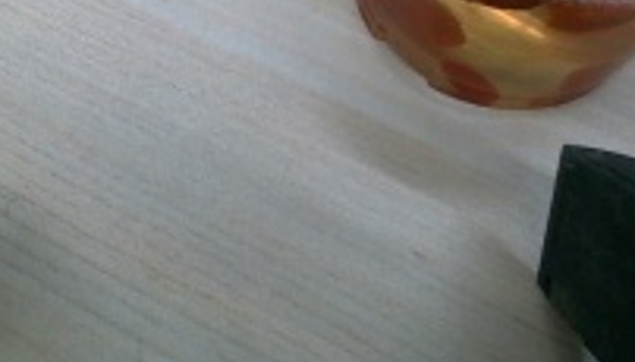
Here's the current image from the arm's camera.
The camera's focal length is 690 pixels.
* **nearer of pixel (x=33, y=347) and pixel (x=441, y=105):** pixel (x=33, y=347)
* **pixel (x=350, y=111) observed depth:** 11.5 cm
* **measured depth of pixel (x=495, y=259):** 10.9 cm
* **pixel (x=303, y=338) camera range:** 9.9 cm
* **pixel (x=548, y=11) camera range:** 9.5 cm
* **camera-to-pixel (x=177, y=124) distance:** 10.9 cm
